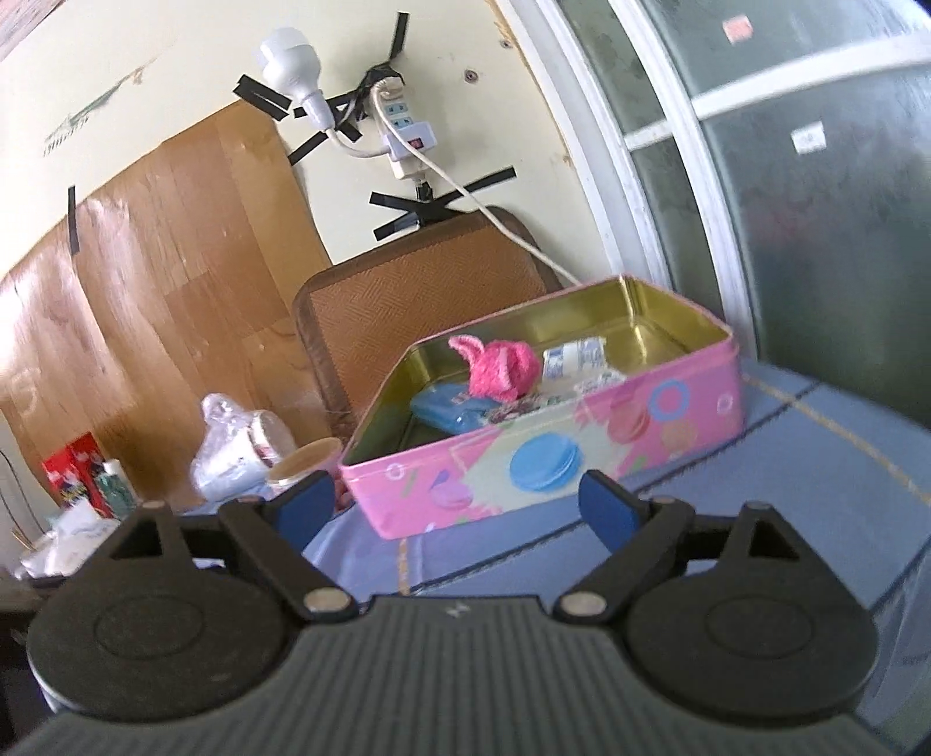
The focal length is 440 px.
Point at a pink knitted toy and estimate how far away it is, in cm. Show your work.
Position in the image: (505, 371)
Endpoints: (490, 397), (497, 341)
Size in pixels = sqrt((497 - 490)^2 + (397 - 341)^2) = 56 px
Physical size ≈ 4.6 cm
Distance from the camera = focal length * physical size / size in pixels = 440 * 4.6 / 56 = 36.1 cm
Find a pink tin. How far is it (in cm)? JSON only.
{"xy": [415, 478], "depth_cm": 28.5}
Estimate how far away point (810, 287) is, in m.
0.31
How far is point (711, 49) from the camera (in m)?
0.27
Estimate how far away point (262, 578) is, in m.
0.06
